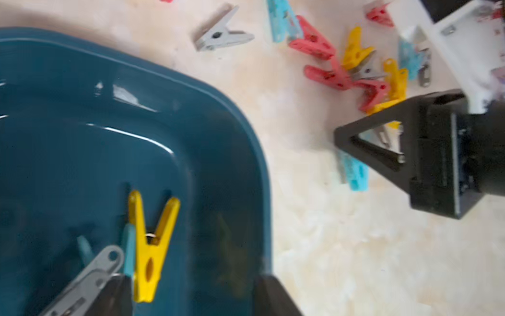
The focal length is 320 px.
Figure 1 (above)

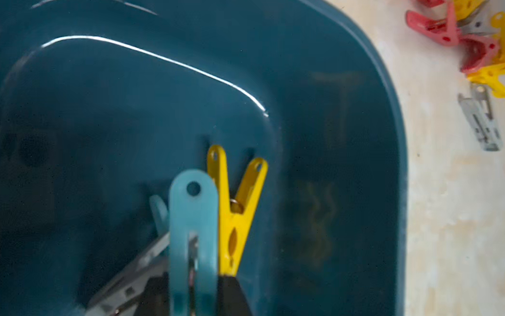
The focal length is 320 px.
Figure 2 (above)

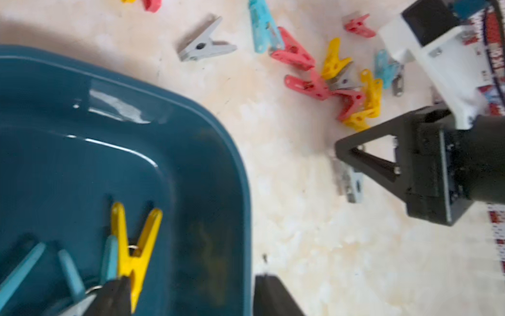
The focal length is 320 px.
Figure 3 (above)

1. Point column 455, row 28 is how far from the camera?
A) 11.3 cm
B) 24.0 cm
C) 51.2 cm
B
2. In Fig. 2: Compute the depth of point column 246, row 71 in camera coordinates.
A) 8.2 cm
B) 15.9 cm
B
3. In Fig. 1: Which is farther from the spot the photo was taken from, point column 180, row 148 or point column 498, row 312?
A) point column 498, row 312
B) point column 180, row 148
A
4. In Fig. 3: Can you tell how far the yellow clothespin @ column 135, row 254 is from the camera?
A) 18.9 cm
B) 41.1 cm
A
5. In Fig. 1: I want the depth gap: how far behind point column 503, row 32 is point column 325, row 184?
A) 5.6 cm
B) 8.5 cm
B
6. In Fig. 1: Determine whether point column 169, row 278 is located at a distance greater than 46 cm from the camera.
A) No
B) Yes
A
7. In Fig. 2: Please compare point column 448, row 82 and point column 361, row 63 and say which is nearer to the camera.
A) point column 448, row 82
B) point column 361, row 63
B
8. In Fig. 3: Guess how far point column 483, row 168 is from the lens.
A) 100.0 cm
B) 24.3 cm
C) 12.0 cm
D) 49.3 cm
B
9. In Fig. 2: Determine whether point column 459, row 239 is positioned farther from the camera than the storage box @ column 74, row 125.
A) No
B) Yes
B
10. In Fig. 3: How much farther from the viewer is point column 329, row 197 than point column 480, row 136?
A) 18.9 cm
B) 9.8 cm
B
